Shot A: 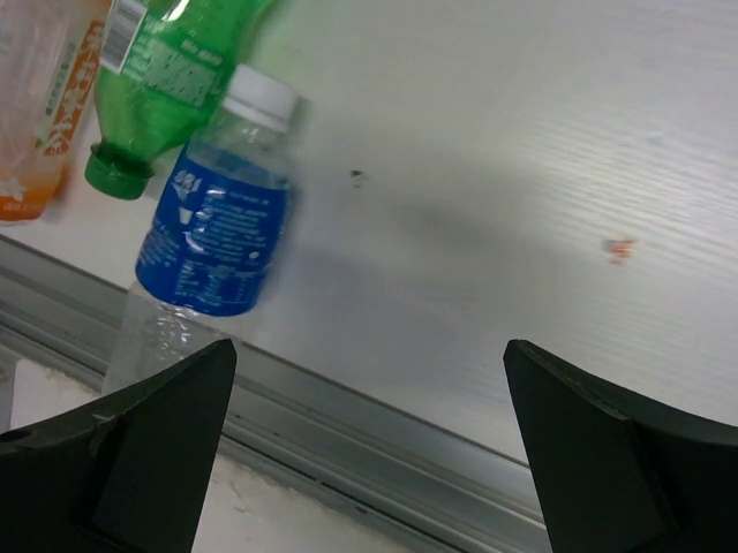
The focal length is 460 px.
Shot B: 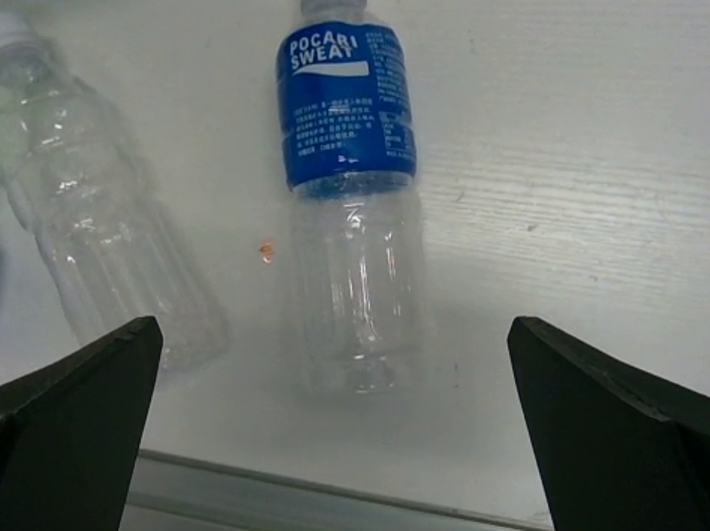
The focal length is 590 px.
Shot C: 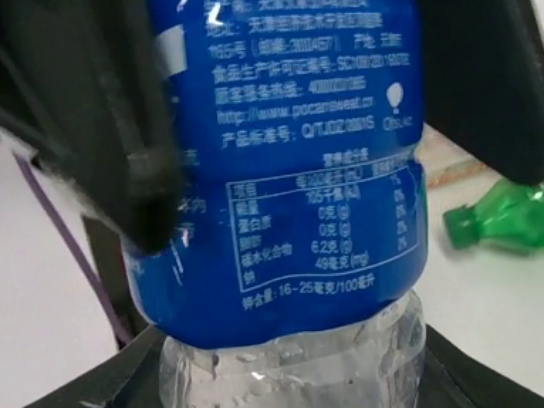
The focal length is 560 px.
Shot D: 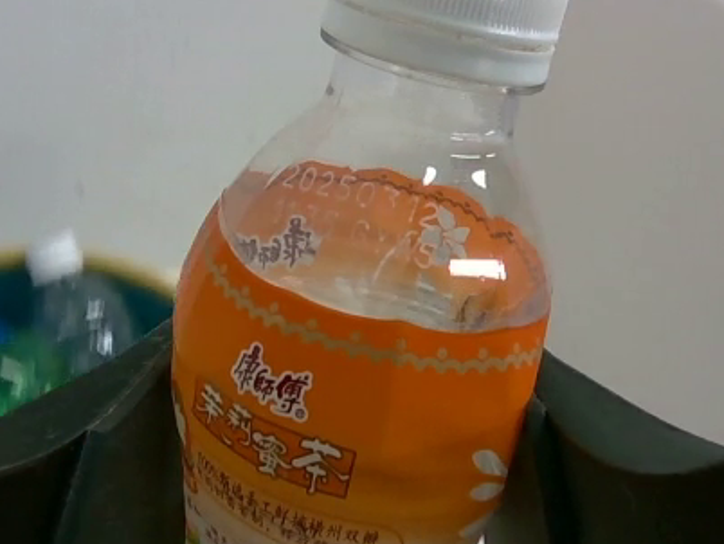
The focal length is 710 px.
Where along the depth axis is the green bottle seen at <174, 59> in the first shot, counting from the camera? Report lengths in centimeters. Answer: 20.1 centimetres
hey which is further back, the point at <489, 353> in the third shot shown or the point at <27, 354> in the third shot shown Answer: the point at <27, 354> in the third shot shown
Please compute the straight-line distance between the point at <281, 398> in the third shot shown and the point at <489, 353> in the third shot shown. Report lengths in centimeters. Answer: 31.4 centimetres
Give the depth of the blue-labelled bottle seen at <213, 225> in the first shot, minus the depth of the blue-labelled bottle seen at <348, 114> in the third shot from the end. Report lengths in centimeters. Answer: -4.5 centimetres
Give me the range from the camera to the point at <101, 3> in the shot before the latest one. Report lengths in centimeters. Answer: 8.4 centimetres
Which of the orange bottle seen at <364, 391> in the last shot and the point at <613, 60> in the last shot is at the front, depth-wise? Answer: the orange bottle seen at <364, 391> in the last shot
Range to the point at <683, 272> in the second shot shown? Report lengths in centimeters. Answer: 28.4 centimetres
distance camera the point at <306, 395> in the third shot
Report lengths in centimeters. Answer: 9.5 centimetres
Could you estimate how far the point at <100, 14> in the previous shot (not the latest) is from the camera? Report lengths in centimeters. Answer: 8.4 centimetres
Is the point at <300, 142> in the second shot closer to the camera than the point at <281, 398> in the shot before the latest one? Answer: no
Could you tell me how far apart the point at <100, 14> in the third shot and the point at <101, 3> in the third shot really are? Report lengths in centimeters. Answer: 0.2 centimetres
